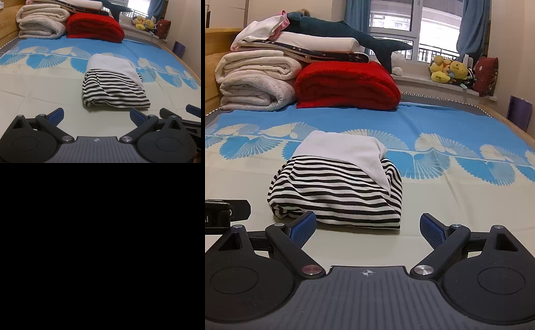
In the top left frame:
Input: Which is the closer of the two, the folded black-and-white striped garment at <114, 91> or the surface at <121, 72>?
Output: The folded black-and-white striped garment at <114, 91>
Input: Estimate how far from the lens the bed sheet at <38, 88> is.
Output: 35.9 cm
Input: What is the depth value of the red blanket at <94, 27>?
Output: 84.2 cm
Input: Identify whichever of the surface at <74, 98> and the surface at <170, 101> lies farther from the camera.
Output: The surface at <170, 101>
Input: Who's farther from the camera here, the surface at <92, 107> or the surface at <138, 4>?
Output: The surface at <138, 4>
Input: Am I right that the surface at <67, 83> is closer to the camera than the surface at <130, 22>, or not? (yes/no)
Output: Yes
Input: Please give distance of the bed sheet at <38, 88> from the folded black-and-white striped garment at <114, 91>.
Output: 29.7 cm
